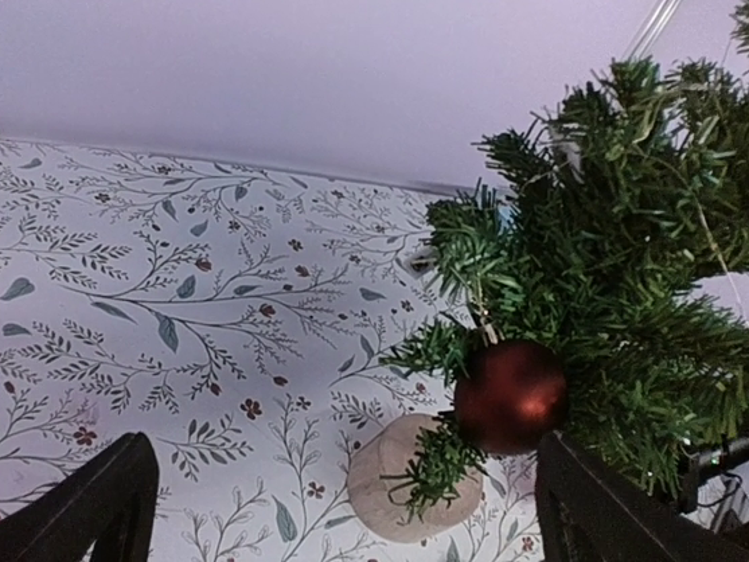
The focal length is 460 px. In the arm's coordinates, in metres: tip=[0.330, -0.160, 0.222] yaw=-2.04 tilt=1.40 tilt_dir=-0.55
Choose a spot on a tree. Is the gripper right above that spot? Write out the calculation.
Tree: pixel (631, 253)
Spot straight below the gripper: below the picture
Error right in the picture ~ 0.108 m
Error up in the picture ~ 0.083 m
Picture right, in the arm's axes = (cos(yaw), sin(yaw)) = (cos(-2.04), sin(-2.04)) = (-0.452, -0.892)
Picture up, in the arm's axes = (-sin(yaw), cos(yaw)) = (0.892, -0.452)
Move = error right * picture right + error up * picture up = 0.108 * (-0.452, -0.892) + 0.083 * (0.892, -0.452) = (0.025, -0.134) m
Target = tip + move = (0.330, -0.160) + (0.025, -0.134) = (0.355, -0.294) m
Distance to move = sqrt(0.025**2 + (-0.134)**2) = 0.136 m
Lined up (within 0.02 m)? 0.136 >= 0.02, so no
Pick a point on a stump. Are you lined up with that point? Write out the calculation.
Stump: pixel (382, 471)
Spot straight below the gripper: below the picture
Error right in the picture ~ 0.111 m
Error up in the picture ~ 0.088 m
Picture right, in the arm's axes = (cos(yaw), sin(yaw)) = (cos(-2.04), sin(-2.04)) = (-0.452, -0.892)
Picture up, in the arm's axes = (-sin(yaw), cos(yaw)) = (0.892, -0.452)
Move = error right * picture right + error up * picture up = 0.111 * (-0.452, -0.892) + 0.088 * (0.892, -0.452) = (0.028, -0.139) m
Target = tip + move = (0.330, -0.160) + (0.028, -0.139) = (0.358, -0.299) m
Distance to move = sqrt(0.028**2 + (-0.139)**2) = 0.142 m
Lined up (within 0.02 m)? 0.142 >= 0.02, so no
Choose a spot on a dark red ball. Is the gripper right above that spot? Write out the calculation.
Dark red ball: pixel (511, 397)
Spot straight below the gripper: below the picture
Error right in the picture ~ 0.072 m
Error up in the picture ~ 0.042 m
Picture right, in the arm's axes = (cos(yaw), sin(yaw)) = (cos(-2.04), sin(-2.04)) = (-0.452, -0.892)
Picture up, in the arm's axes = (-sin(yaw), cos(yaw)) = (0.892, -0.452)
Move = error right * picture right + error up * picture up = 0.072 * (-0.452, -0.892) + 0.042 * (0.892, -0.452) = (0.005, -0.083) m
Target = tip + move = (0.330, -0.160) + (0.005, -0.083) = (0.335, -0.243) m
Distance to move = sqrt(0.005**2 + (-0.083)**2) = 0.083 m
Lined up (within 0.02 m)? 0.083 >= 0.02, so no
